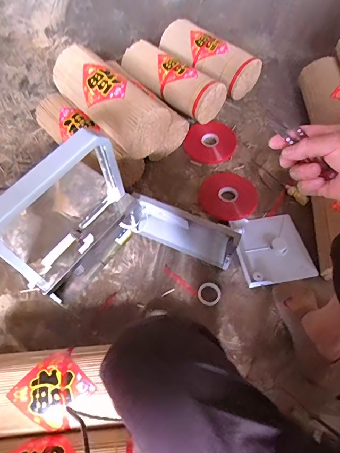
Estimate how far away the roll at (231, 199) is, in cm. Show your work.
Edges: (197, 197), (258, 197)
Physical span ≈ 16.3 cm
Span in the image = 258 - 197 = 61 px
Focal length ≈ 320 px
Distance from the camera = focal length * physical span / span in the image = 320 * 16.3 / 61 = 85.5 cm
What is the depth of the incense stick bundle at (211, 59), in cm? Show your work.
Edges: (169, 24), (254, 85)
Physical span ≈ 33.0 cm
Span in the image = sqrt((254 - 169)^2 + (85 - 24)^2) = 105 px
Distance from the camera = focal length * physical span / span in the image = 320 * 33.0 / 105 = 100.6 cm
